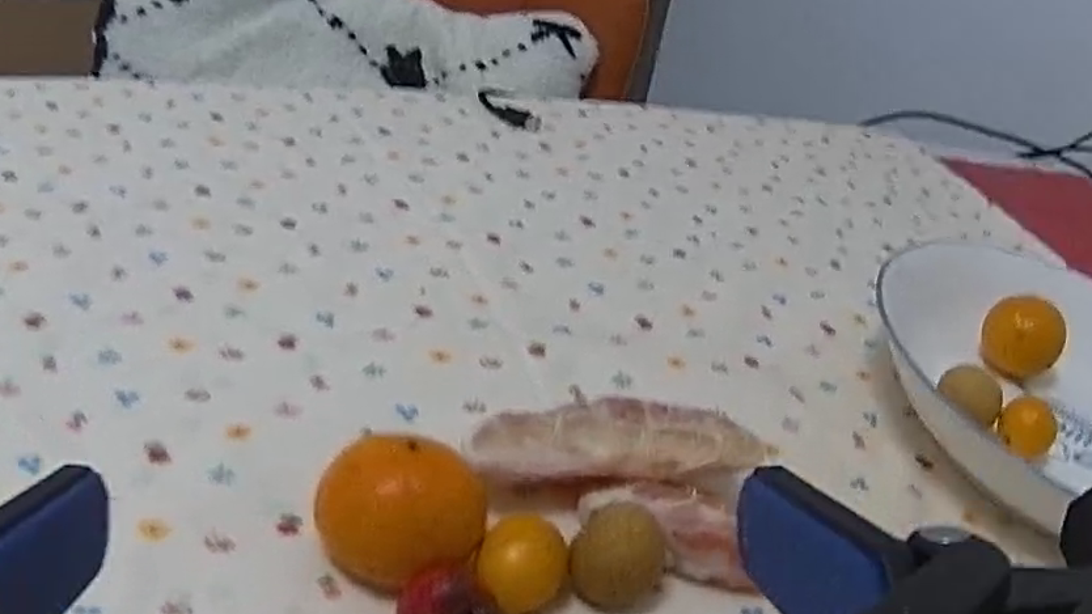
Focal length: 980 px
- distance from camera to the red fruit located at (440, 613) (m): 0.22
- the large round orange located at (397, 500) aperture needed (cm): 4
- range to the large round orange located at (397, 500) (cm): 24
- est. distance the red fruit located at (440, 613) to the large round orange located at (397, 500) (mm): 31
